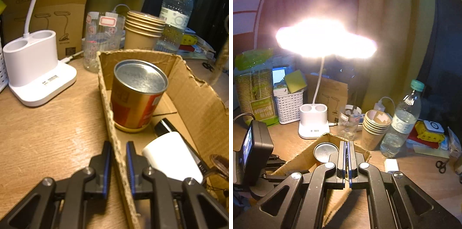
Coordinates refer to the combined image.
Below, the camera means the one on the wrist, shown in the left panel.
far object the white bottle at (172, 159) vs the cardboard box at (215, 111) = cardboard box
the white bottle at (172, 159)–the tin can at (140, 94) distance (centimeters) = 6
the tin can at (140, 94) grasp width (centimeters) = 5
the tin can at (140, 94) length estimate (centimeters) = 8
